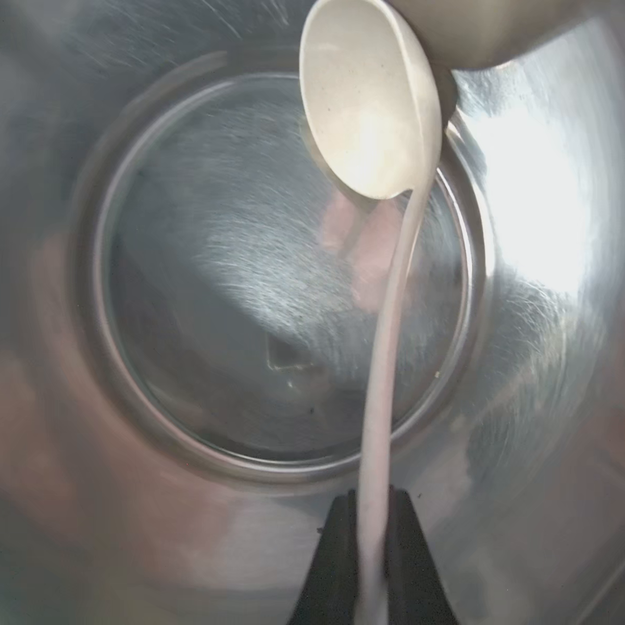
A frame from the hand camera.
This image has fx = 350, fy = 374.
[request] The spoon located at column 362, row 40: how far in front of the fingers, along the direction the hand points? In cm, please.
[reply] About 8.4 centimetres.
